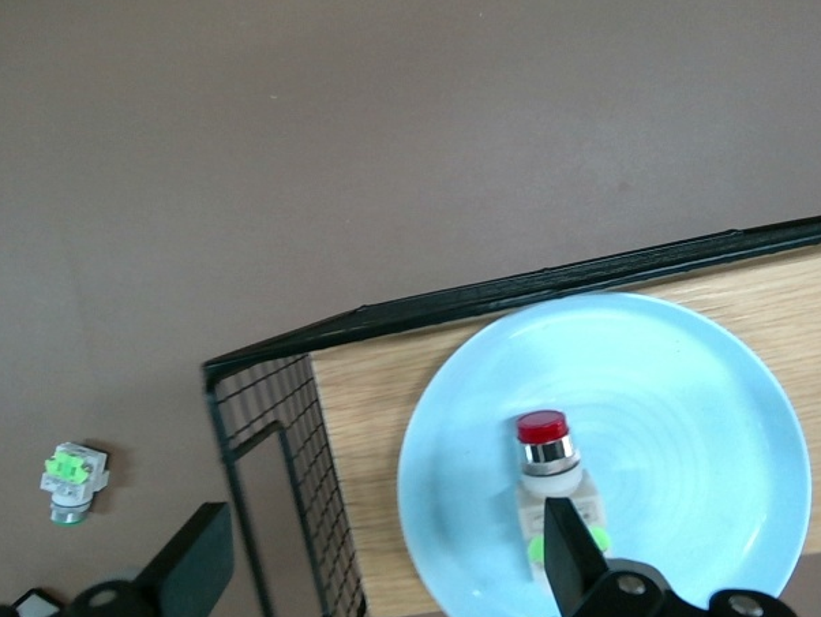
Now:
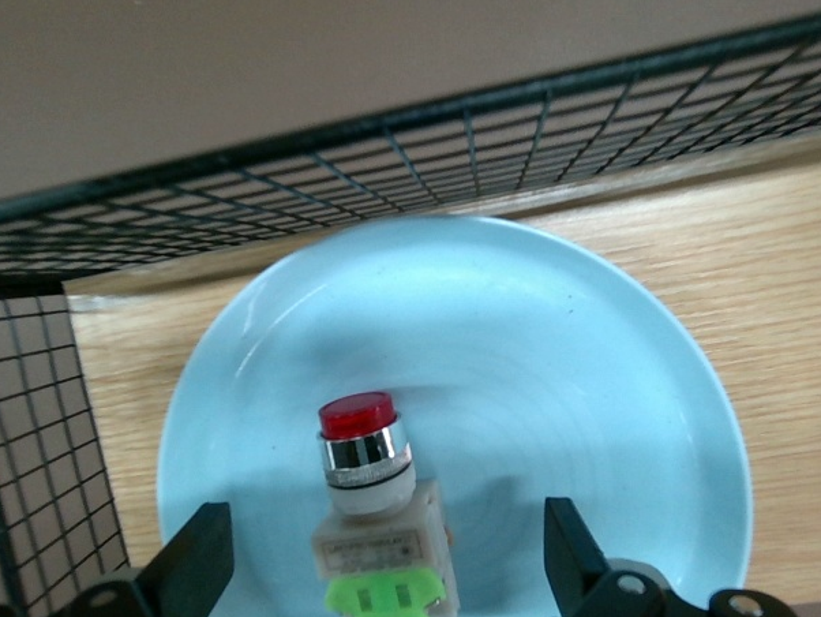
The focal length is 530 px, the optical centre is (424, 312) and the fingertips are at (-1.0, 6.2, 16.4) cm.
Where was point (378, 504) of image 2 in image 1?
[560, 487]
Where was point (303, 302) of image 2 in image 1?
[492, 350]
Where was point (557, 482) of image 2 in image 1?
[671, 469]
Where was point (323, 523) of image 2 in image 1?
[526, 499]
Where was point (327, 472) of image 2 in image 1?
[525, 465]
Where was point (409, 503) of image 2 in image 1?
[579, 486]
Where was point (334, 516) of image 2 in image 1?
[533, 494]
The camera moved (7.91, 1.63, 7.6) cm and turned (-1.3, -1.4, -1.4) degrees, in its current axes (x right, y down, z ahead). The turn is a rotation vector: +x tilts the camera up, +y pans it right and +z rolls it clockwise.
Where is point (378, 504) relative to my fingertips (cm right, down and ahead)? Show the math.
In image 1: (560, 487)
Lens distortion: small
Without the rotation = (560, 487) rotated by (1.3, 1.4, 1.4) degrees = (569, 478)
Shift in x = 569 - 378 = 191 px
Pixels from centre = 569 - 424 = 145 px
Depth = (focal length × move right - pixels from centre × move ahead) / shift = (530 × 7.91 - 145 × 7.6) / 191 = (4192.3 - 1102) / 191 = 3090.3 / 191 = 16.2 cm
Right of the camera = (x - centre x) × depth / focal length = (378 - 424) × 16.2 / 530 = -1.4 cm
Down from the camera = (y - centre y) × depth / focal length = (504 - 312) × 16.2 / 530 = 5.9 cm
From the fingertips = (right, down, depth) - fingertips = (-1.4, 5.9, 16.2) - (-1.0, 6.2, 16.4) = (-0.4, -0.3, -0.2) cm
Would closing now pinch that exact spot? yes
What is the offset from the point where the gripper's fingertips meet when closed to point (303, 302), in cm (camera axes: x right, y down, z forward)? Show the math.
In image 1: (492, 350)
Lens distortion: small
Without the rotation = (492, 350) rotated by (1.3, 1.4, 1.4) degrees = (504, 340)
Shift in x = 504 - 303 = 201 px
Pixels from centre = 504 - 424 = 80 px
Depth = (focal length × move right - pixels from centre × move ahead) / shift = (530 × 7.91 - 80 × 7.6) / 201 = (4192.3 - 608) / 201 = 3584.3 / 201 = 17.8 cm
Right of the camera = (x - centre x) × depth / focal length = (303 - 424) × 17.8 / 530 = -4.1 cm
Down from the camera = (y - centre y) × depth / focal length = (302 - 312) × 17.8 / 530 = -0.3 cm
From the fingertips = (right, down, depth) - fingertips = (-4.1, -0.3, 17.8) - (-1.0, 6.2, 16.4) = (-3.1, -6.5, 1.4) cm
Would closing now pinch that exact spot? no
